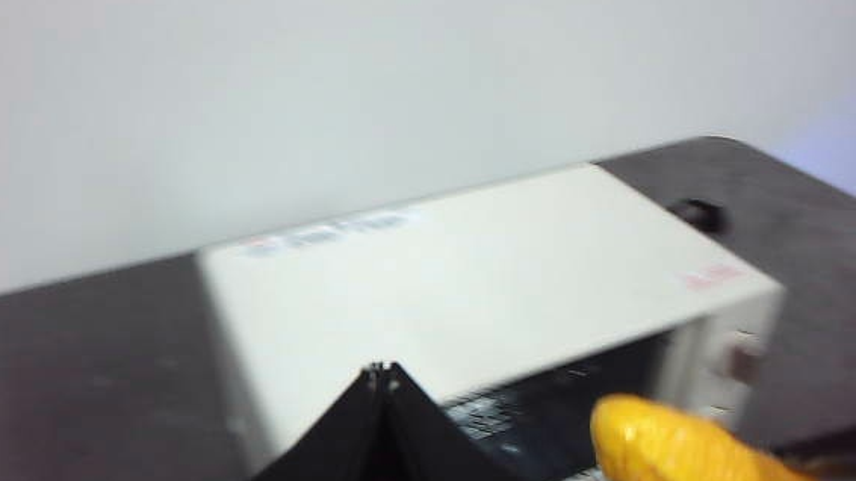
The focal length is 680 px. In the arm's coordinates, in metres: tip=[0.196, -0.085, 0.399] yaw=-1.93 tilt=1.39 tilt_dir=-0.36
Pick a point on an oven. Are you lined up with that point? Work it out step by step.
Oven: at (493, 294)
Where the gripper would land, going straight down: below the image
Offset right in the image ≈ 0.072 m
Offset up in the image ≈ 0.289 m
Image right, in the arm's axes = (cos(yaw), sin(yaw)) = (cos(-1.93), sin(-1.93)) = (-0.352, -0.936)
Image up, in the arm's axes = (-sin(yaw), cos(yaw)) = (0.936, -0.352)
Move = offset right × image right + offset up × image up = 0.072 × (-0.352, -0.936) + 0.289 × (0.936, -0.352) = (0.245, -0.169) m
Target = tip + move = (0.196, -0.085) + (0.245, -0.169) = (0.441, -0.254) m
Length of the move = √(0.245² + (-0.169)²) = 0.298 m
Lined up (within 0.02 m)? 0.298 ≥ 0.02, so no
